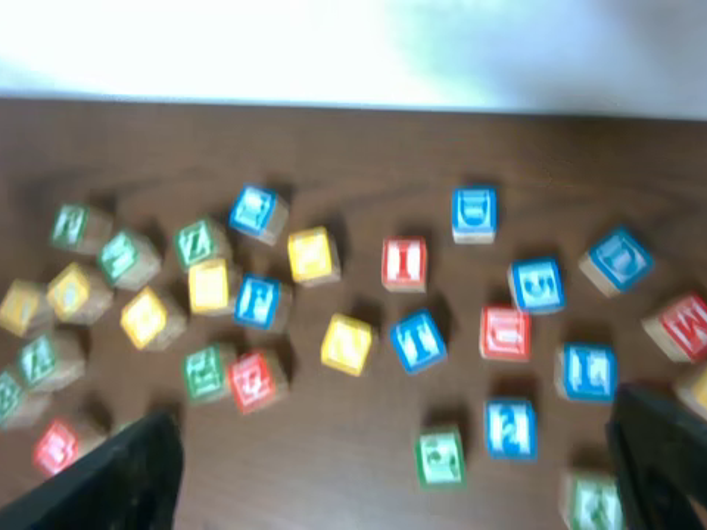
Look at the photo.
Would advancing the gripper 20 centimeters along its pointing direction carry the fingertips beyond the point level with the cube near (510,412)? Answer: Yes.
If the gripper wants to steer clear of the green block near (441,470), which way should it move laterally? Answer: Left.
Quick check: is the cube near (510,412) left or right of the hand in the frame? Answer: Right.
